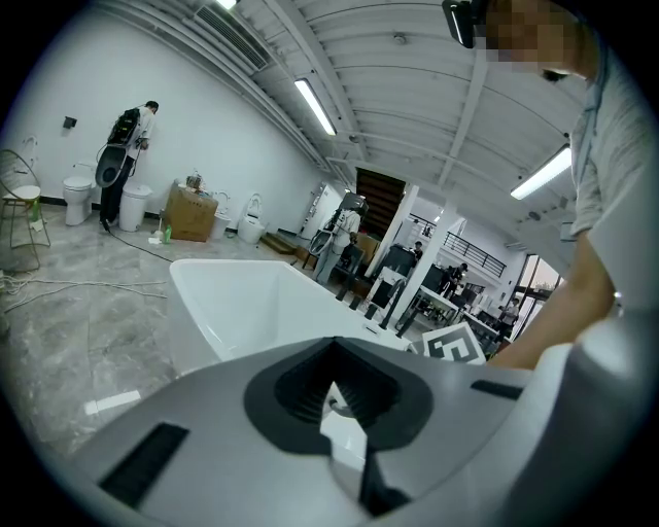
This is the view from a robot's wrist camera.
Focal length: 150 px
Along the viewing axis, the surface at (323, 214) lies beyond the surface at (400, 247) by 2.23m.
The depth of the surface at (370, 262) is 3.58m.
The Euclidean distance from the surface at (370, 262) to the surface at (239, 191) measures 3.42m.
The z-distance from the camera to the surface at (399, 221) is 3.64m.
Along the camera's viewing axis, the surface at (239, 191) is 3.05m out.
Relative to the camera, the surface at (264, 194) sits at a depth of 3.61m.
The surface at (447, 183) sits 2.64m from the camera.
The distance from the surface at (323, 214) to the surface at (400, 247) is 3.23m.
